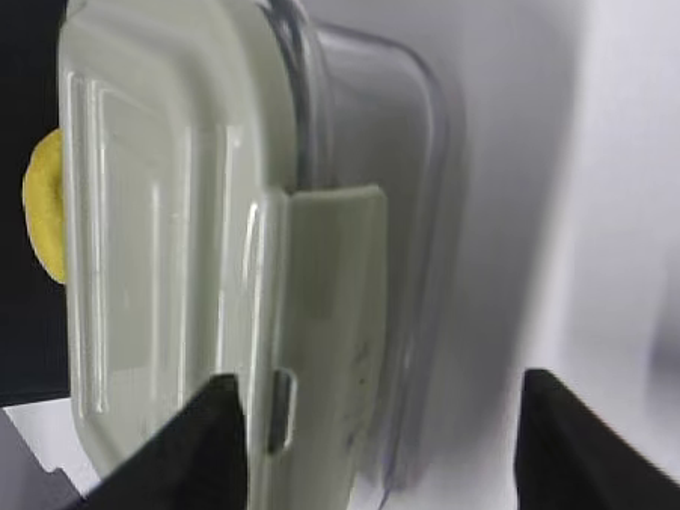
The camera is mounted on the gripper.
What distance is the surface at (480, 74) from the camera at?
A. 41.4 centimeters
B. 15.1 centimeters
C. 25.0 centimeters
B
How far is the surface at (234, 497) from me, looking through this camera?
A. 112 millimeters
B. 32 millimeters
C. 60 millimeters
A
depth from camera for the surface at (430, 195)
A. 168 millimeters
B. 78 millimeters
A
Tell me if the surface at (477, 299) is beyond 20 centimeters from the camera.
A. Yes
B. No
B
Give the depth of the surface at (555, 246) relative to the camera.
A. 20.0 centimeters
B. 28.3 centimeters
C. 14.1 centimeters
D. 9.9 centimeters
C
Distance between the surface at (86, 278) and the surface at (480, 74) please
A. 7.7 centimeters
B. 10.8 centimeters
B
